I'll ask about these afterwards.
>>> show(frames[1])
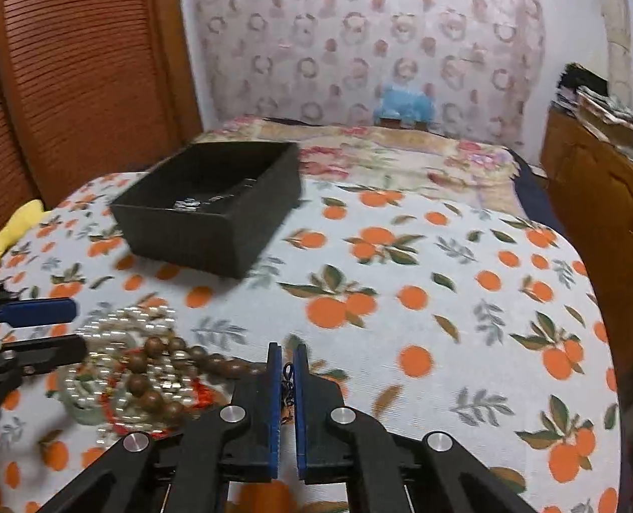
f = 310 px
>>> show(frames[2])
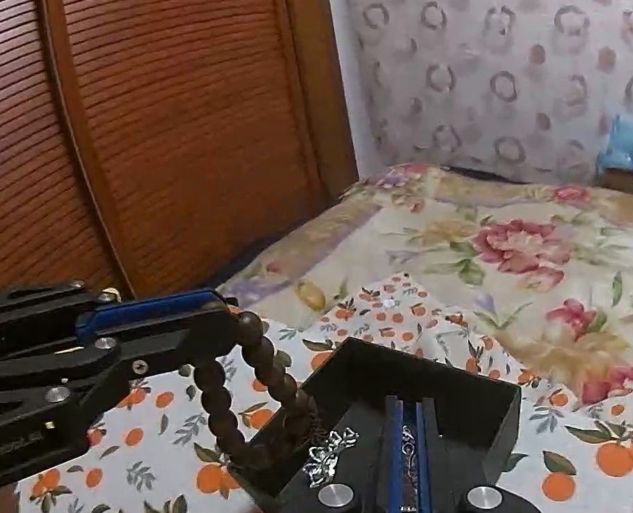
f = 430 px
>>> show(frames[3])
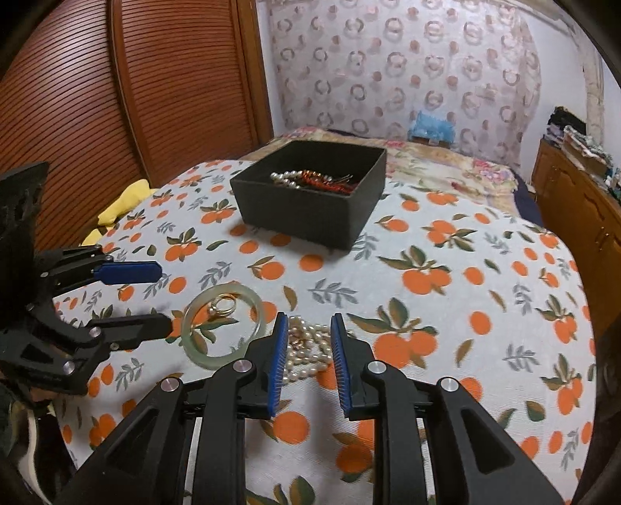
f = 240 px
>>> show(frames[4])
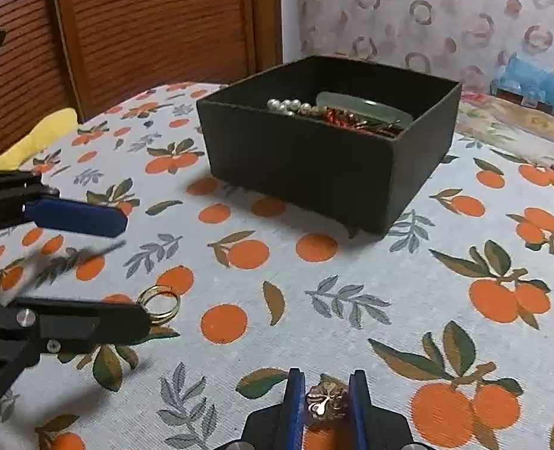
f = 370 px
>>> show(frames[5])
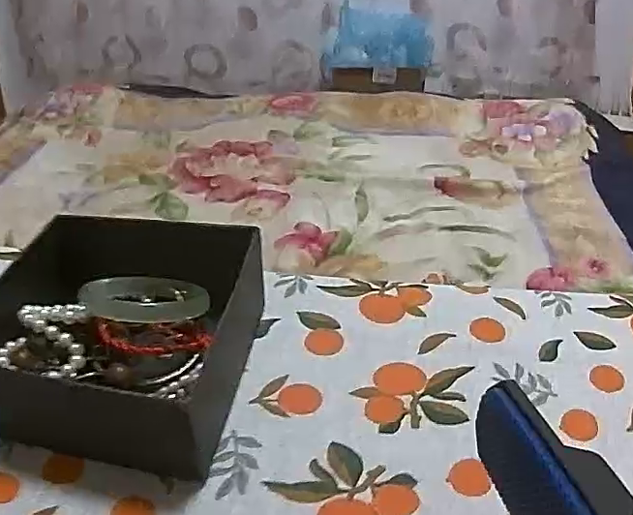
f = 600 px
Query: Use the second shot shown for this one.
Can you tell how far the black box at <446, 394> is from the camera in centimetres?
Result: Approximately 25.1 centimetres.
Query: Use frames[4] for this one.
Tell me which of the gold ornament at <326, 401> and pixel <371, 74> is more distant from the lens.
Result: Pixel <371, 74> is the more distant one.
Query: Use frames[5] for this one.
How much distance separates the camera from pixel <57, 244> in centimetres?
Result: Around 33.2 centimetres.
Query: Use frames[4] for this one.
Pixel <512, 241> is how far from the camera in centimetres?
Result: Close to 17.5 centimetres.
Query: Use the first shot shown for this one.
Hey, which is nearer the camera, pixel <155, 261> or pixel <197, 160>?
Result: Pixel <155, 261> is in front.
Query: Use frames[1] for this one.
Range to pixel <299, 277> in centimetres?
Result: It's about 21.9 centimetres away.
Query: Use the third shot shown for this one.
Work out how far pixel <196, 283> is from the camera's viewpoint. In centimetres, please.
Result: It's roughly 20.7 centimetres from the lens.
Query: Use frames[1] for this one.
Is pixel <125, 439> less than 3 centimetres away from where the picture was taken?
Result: Nope.
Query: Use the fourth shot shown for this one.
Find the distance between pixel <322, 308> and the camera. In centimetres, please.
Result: 15.5 centimetres or so.
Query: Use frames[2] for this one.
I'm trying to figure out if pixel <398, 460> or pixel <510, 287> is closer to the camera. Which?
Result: Pixel <398, 460> is nearer the lens.
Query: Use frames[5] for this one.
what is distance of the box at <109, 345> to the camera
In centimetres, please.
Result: Depth: 27.5 centimetres.
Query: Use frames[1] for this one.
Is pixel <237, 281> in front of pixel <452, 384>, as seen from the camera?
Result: Nope.
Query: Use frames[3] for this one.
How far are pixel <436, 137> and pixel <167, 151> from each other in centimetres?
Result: Roughly 178.2 centimetres.
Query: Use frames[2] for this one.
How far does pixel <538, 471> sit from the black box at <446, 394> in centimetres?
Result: My estimate is 7.9 centimetres.
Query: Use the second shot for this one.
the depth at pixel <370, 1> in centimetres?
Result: About 192.6 centimetres.
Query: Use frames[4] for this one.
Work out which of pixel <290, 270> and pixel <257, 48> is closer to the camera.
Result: Pixel <290, 270>, by the look of it.
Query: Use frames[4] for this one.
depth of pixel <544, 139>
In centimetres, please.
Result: Somewhere near 92.1 centimetres.
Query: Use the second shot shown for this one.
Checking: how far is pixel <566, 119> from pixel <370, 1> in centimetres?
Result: I get 114.5 centimetres.
